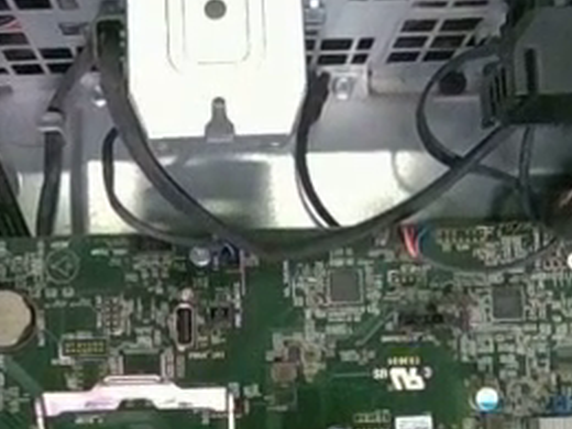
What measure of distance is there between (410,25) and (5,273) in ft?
0.543

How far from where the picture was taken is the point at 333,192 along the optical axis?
0.337 metres

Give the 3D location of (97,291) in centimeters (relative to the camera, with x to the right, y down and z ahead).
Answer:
(-6.8, 2.8, 31.1)

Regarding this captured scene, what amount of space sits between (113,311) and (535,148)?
165mm

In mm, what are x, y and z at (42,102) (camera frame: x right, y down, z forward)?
(-95, -43, 341)

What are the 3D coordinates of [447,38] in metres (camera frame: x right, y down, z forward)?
(0.056, -0.060, 0.323)

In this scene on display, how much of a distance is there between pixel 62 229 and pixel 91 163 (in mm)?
28

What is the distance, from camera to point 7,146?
0.337 m

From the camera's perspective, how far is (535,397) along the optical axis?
313mm

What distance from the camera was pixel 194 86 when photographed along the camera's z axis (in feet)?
0.798

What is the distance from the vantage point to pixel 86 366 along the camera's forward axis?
0.305 meters

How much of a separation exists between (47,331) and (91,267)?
2.8 centimetres

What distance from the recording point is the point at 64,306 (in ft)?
1.012

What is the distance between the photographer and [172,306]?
0.311 m

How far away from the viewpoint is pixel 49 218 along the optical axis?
328 millimetres

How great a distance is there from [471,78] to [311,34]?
7.6 centimetres

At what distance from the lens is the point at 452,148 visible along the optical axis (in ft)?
1.135

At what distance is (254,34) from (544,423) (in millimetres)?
166
